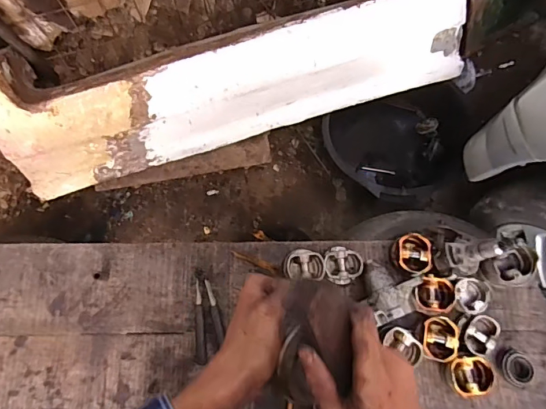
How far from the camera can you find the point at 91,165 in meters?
1.176

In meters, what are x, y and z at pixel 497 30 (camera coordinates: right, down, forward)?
(0.794, -0.629, 1.543)

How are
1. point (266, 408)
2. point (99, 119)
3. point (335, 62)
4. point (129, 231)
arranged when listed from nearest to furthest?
point (266, 408)
point (99, 119)
point (335, 62)
point (129, 231)

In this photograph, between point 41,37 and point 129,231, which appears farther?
point 129,231

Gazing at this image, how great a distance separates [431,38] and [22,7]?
1.106 meters

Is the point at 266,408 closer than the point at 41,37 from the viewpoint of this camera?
Yes

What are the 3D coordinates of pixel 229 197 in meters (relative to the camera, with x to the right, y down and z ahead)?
(-0.147, -0.027, 1.394)

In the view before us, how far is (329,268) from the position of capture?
33.57 inches

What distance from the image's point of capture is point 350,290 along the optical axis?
870 mm

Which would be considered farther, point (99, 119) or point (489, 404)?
point (99, 119)

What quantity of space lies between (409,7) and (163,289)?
3.163 feet

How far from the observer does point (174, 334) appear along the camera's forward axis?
821 mm

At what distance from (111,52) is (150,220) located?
550mm

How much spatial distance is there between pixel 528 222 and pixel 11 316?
3.782 ft

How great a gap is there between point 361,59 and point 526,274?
2.261 ft

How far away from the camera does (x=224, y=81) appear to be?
111.4 centimetres

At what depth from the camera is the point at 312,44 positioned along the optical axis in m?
1.130

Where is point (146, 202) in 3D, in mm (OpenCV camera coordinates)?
(-412, -11, 1353)

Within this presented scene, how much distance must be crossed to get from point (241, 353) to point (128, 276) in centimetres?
55.0

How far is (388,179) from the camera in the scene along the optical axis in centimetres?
144.3

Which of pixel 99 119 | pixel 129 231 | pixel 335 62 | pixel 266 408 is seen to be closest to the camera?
pixel 266 408

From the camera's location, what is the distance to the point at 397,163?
1.461 metres

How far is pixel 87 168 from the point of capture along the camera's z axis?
118.2 centimetres
